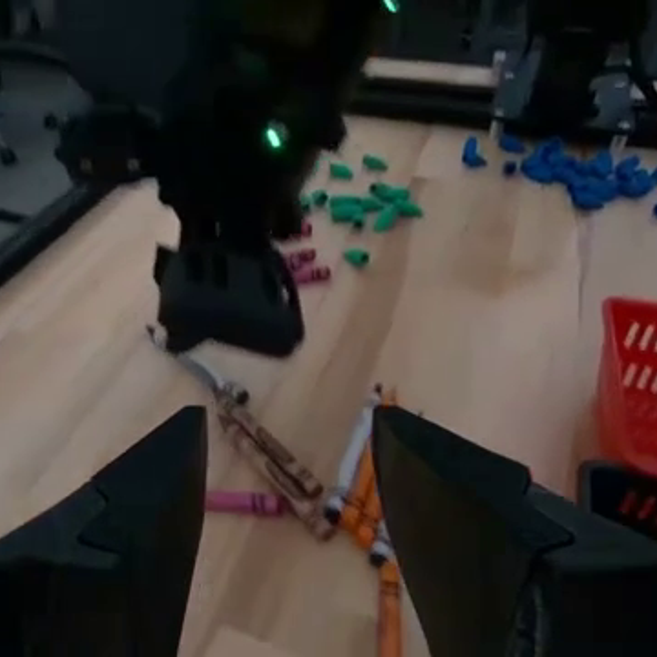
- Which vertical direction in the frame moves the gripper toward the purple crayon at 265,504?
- Down.
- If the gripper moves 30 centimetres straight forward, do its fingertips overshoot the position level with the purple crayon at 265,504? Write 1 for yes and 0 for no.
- 1
